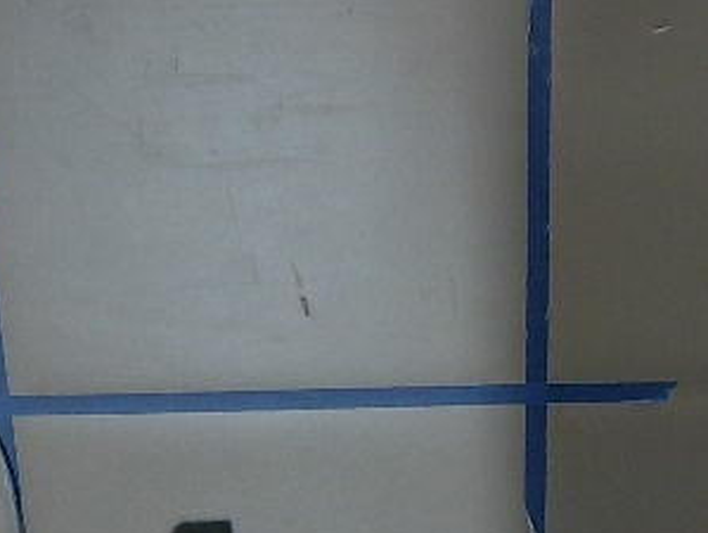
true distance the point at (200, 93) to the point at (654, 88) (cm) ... 19.1
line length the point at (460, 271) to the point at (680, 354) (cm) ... 10.7
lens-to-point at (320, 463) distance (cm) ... 51.8
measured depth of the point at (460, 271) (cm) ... 48.2
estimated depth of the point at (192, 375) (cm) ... 50.8
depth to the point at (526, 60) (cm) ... 44.9
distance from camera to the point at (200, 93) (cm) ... 46.4
